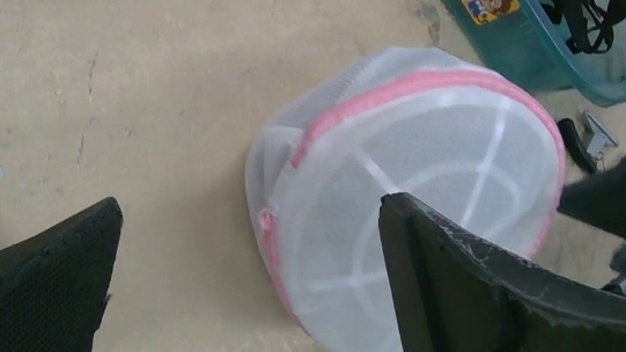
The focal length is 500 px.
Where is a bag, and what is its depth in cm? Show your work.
Pixel: (417, 174)
Endpoints: (273, 283), (527, 93)
Span in the image = √((527 - 273)² + (283 - 93)²) = 317 px
Actual span ≈ 14.6 cm
Depth = focal length × actual span / span in the image = 500 × 14.6 / 317 = 23.0 cm
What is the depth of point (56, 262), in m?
0.106
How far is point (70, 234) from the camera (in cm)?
11.4
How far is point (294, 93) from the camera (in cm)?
35.2
